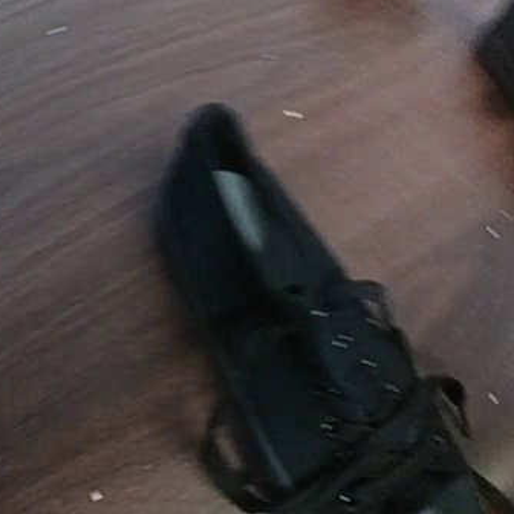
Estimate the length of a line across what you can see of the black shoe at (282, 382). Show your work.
Actual size: about 10.7 cm
Edge pixels: (202, 447), (384, 302)
Size in pixels = sqrt((384 - 202)^2 + (447 - 302)^2) = 233 px
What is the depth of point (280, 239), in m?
0.23
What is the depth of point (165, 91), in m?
0.31
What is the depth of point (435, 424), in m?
0.21
